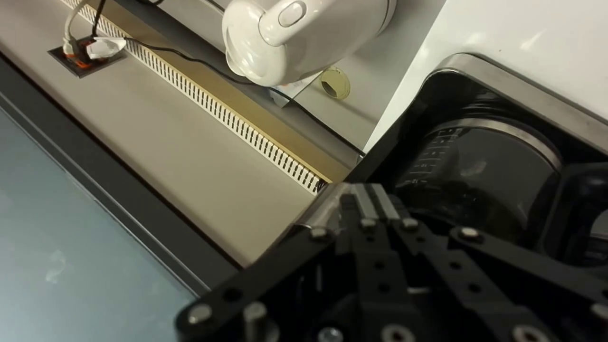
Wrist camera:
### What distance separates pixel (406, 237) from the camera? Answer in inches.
4.8 inches.

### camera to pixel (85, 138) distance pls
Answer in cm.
73.2 centimetres.

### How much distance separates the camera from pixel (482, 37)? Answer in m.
0.345 metres.

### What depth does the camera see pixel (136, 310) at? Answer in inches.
25.4 inches.

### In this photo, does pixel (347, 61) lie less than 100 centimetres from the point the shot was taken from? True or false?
True.

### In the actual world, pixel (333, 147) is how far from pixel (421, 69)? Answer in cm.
34.3 centimetres.

